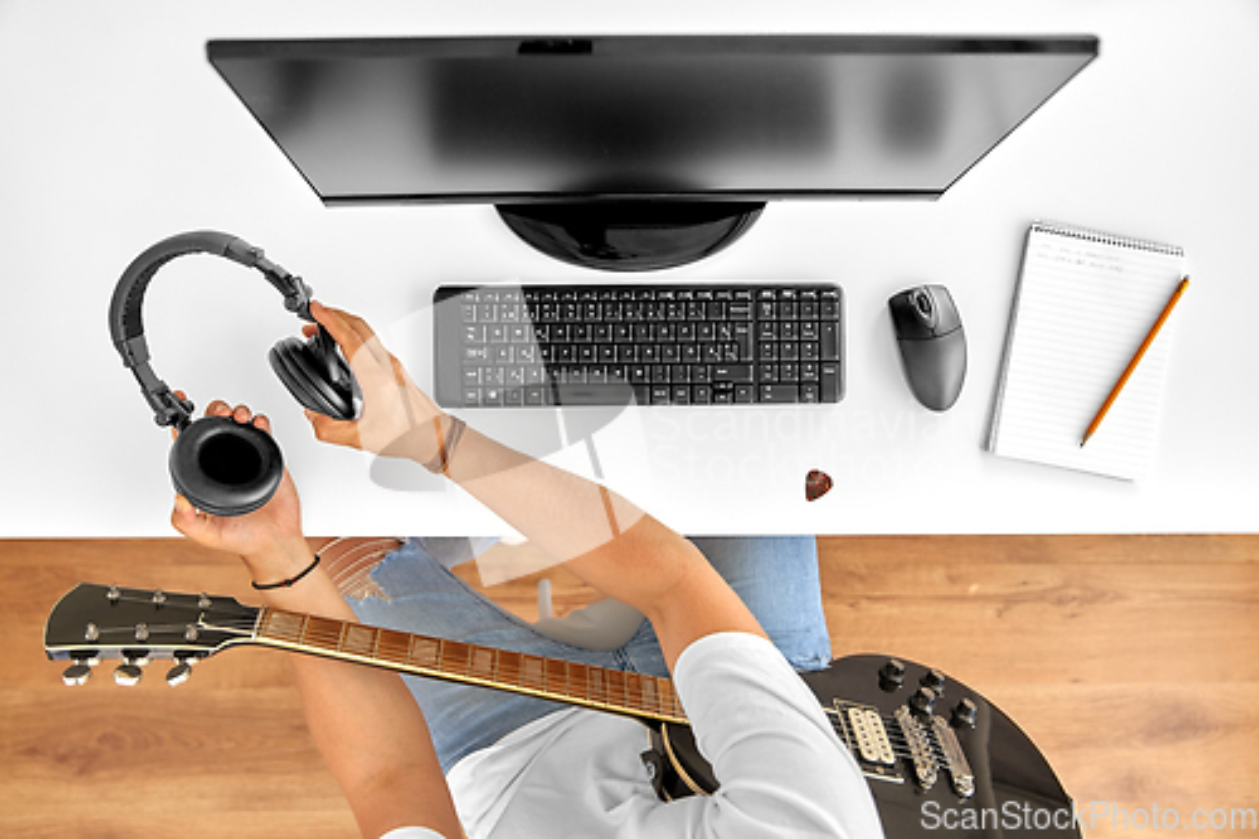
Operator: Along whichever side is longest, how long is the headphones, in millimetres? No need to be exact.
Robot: 221 millimeters
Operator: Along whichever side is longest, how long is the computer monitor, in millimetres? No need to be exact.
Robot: 557 millimeters
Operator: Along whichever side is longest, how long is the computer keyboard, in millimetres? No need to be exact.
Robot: 356 millimeters
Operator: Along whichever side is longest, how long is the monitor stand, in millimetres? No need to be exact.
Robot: 212 millimeters
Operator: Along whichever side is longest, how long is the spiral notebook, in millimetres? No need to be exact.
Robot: 212 millimeters
